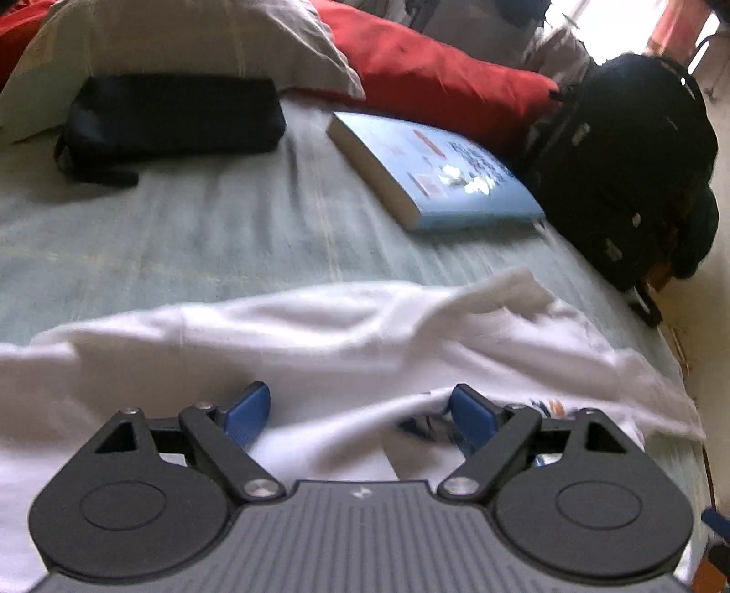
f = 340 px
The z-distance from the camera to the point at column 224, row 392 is 14.1 centimetres.
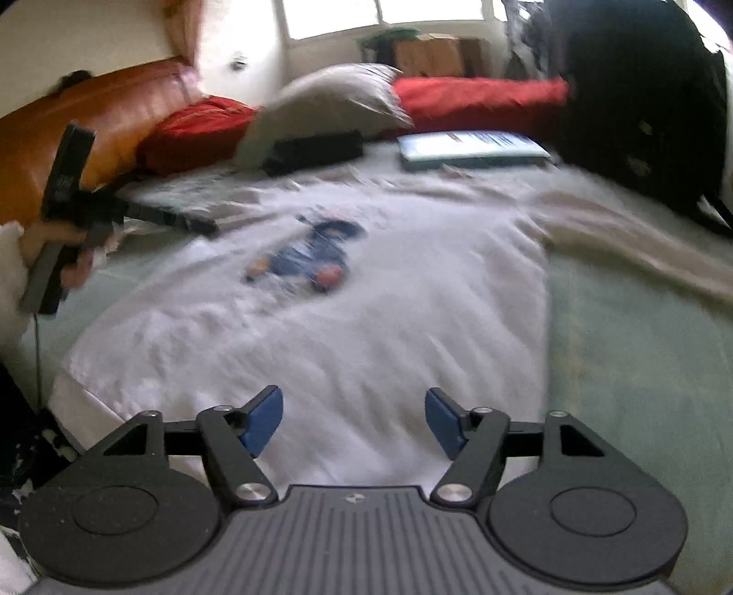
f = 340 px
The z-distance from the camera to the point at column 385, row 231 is 33.7 centimetres.
